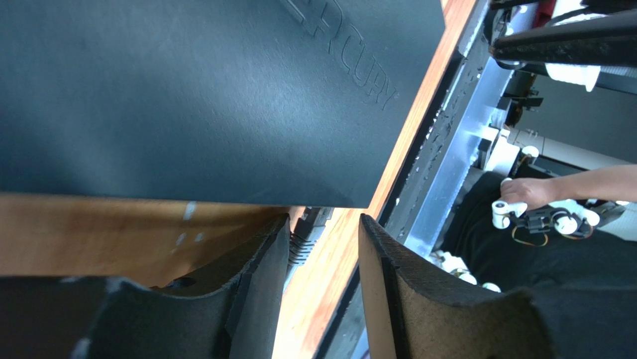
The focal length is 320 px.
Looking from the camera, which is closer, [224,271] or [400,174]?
[224,271]

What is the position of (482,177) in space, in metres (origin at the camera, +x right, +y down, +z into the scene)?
(0.461, -0.015, 0.926)

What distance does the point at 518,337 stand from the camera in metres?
0.033

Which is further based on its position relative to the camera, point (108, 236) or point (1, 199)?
point (108, 236)

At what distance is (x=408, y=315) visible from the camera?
6.1 centimetres

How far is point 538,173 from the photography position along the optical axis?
3.008 ft

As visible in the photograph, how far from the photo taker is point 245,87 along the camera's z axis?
0.249 ft

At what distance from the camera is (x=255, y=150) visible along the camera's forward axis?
0.087 m

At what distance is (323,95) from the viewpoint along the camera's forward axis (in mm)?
102

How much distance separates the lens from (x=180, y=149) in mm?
69

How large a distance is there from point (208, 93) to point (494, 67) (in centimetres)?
54.5

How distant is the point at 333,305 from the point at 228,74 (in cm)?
25.3

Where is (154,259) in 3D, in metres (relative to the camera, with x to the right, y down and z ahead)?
(-0.051, 0.023, 0.096)

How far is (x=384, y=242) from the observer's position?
107 mm

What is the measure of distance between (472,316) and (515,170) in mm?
1094

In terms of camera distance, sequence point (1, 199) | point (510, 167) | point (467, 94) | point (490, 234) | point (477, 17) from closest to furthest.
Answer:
point (1, 199), point (477, 17), point (467, 94), point (490, 234), point (510, 167)

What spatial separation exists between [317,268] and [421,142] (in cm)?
17.3

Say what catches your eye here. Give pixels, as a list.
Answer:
- clear ribbed plug [307, 236]
